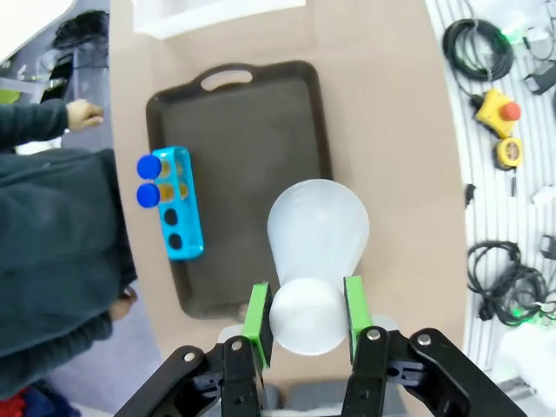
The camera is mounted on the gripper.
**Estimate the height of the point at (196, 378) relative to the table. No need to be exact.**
~410 mm

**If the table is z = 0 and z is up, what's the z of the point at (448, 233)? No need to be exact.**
~0 mm

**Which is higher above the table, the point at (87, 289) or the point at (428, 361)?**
the point at (428, 361)

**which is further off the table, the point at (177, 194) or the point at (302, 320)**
the point at (302, 320)

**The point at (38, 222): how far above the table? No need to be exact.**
~152 mm

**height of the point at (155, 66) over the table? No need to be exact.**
~0 mm

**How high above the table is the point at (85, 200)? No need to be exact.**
~38 mm

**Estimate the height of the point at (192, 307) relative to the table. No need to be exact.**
~16 mm

